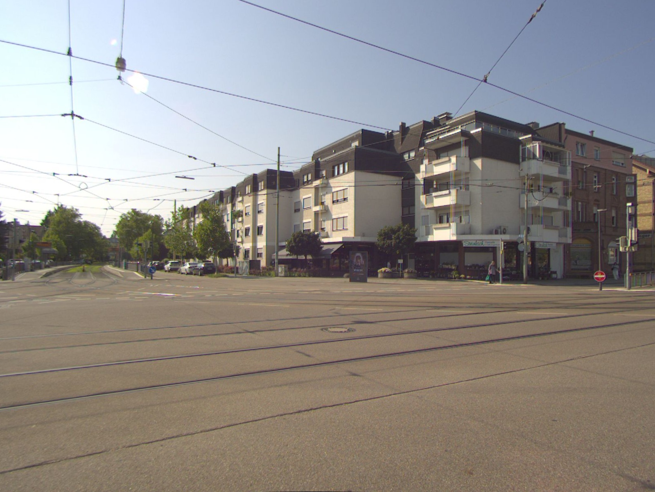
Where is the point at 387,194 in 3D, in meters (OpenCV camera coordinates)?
(6.19, -5.18, 42.17)

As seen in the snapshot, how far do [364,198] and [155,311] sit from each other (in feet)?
104

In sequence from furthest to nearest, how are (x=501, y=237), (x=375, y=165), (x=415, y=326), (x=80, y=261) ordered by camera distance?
(x=80, y=261), (x=375, y=165), (x=501, y=237), (x=415, y=326)

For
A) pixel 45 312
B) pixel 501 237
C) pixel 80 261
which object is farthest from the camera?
pixel 80 261

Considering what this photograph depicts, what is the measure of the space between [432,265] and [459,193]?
7273 mm

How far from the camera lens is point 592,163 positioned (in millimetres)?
44317

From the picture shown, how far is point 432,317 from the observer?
10603 millimetres

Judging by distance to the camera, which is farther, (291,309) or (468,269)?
(468,269)

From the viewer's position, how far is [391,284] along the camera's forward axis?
83.7 ft

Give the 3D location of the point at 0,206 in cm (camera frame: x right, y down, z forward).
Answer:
(-6460, -751, 7777)

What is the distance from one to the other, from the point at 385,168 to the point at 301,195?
15364 mm

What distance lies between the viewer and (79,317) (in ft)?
30.8

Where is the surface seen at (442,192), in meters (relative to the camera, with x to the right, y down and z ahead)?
(10.07, -4.48, 35.64)

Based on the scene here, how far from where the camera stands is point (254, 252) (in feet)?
172

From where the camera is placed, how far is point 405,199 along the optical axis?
4230cm

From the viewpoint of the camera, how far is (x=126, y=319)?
9.24 m

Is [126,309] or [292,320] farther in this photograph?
[126,309]

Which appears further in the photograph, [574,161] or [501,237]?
[574,161]

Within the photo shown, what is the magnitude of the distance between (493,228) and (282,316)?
2876cm

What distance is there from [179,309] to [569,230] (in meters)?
41.8

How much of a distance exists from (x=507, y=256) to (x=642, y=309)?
82.3 feet

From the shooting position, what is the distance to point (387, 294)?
17.3m

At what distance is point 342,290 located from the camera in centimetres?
1904
